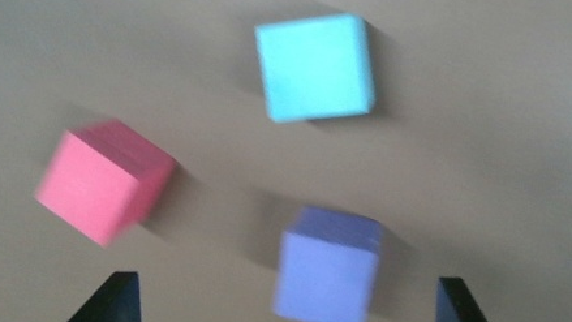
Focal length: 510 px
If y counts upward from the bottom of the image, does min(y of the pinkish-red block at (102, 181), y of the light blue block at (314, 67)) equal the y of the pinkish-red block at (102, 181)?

yes

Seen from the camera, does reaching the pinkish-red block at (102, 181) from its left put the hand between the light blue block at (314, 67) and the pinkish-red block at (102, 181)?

no

